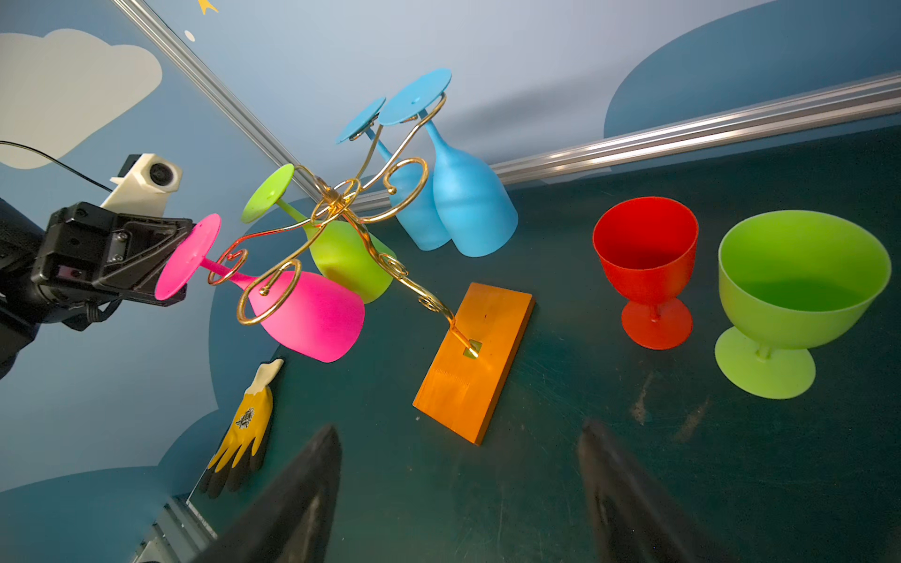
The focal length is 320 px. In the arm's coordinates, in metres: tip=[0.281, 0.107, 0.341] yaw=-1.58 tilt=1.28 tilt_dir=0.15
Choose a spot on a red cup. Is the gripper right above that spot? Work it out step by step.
Red cup: pixel (645, 233)
Spot straight below the gripper: (615, 549)
Gap right in the image ≈ 0.125 m
Gap up in the image ≈ 0.226 m
Image right, in the arm's axes = (cos(yaw), sin(yaw)) = (cos(-1.58), sin(-1.58)) = (-0.009, -1.000)
Image up, in the arm's axes = (-sin(yaw), cos(yaw)) = (1.000, -0.009)
Move = gap right * image right + gap up * image up = 0.125 * (-0.009, -1.000) + 0.226 * (1.000, -0.009) = (0.225, -0.127) m
Goal = tip + move = (0.281, 0.107) + (0.225, -0.127) = (0.506, -0.020) m
Distance to move = sqrt(0.225^2 + (-0.127)^2) = 0.258 m
Lined up (within 0.02 m)? 0.258 >= 0.02, so no
